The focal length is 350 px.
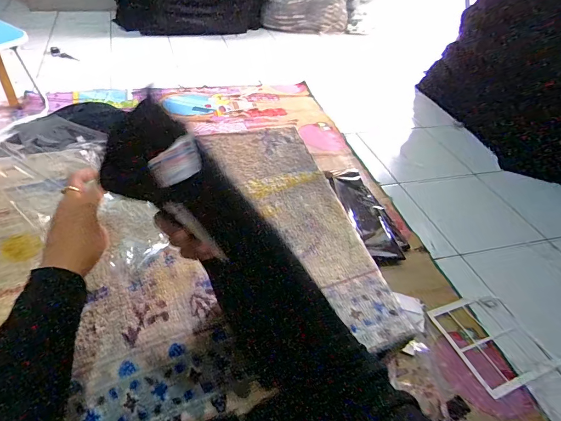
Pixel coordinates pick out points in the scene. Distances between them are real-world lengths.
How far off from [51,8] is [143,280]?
238.5cm

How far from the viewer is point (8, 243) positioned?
0.425 meters

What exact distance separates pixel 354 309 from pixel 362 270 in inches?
2.54

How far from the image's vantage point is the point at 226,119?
4.464ft

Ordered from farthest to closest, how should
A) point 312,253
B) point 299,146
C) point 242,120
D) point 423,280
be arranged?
point 242,120
point 423,280
point 299,146
point 312,253

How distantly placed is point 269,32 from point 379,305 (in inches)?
79.31

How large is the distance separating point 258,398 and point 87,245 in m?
0.261

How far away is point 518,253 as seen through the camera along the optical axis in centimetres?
123.0

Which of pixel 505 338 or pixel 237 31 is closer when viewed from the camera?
pixel 505 338

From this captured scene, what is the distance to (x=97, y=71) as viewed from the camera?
1562 millimetres

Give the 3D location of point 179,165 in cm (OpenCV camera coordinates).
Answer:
(-8.8, -3.9, 29.8)

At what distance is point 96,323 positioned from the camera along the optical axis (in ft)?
1.315

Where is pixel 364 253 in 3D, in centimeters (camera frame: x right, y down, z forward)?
(12.3, 6.6, 56.0)

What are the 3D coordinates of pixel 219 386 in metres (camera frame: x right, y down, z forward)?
(-0.071, 0.204, 0.403)

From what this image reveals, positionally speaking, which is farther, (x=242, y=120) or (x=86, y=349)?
(x=242, y=120)

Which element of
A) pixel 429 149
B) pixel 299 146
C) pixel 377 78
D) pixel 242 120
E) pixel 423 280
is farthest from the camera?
pixel 377 78

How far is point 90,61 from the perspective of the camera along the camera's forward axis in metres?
1.566

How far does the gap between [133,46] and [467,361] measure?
74.30 inches

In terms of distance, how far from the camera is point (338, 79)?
2145 millimetres

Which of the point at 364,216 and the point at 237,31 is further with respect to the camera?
the point at 237,31

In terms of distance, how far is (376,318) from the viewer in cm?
50.0

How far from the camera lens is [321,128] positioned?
1.407 meters

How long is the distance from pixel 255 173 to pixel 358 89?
165.3 cm
